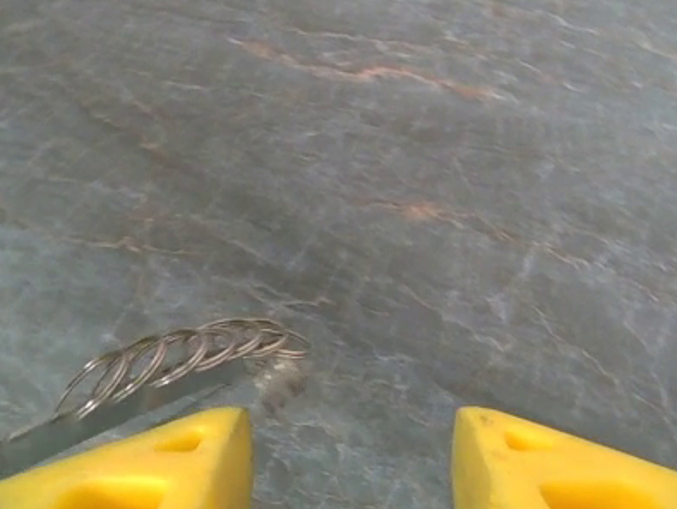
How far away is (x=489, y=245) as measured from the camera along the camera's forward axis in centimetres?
34.2

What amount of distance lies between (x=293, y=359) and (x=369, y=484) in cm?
6.3

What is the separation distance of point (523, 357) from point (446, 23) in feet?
0.809

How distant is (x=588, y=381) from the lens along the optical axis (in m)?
0.301

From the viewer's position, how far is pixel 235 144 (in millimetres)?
383

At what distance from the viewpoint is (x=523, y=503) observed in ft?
0.222

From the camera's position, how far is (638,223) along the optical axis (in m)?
0.349

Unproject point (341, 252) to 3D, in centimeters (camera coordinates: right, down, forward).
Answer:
(0.2, -0.1, 34.0)

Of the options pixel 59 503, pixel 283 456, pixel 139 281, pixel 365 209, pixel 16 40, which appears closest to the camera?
pixel 59 503

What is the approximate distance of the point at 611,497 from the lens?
74 mm

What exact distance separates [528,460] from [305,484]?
0.217 m

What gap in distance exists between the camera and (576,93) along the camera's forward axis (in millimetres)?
405

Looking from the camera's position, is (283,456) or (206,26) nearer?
(283,456)

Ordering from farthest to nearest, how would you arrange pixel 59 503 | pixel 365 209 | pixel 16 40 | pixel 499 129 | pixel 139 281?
1. pixel 16 40
2. pixel 499 129
3. pixel 365 209
4. pixel 139 281
5. pixel 59 503

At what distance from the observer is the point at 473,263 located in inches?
13.24

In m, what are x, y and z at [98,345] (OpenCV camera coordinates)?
(-0.110, 0.041, 0.314)

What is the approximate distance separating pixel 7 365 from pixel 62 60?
0.213 meters

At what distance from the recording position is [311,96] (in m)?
0.405

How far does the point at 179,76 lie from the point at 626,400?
311 mm

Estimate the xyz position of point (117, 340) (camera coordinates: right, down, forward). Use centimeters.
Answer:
(-10.1, 3.9, 31.5)

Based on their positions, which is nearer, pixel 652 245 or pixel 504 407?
pixel 504 407

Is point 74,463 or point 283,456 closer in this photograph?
point 74,463

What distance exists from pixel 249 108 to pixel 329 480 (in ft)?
0.724
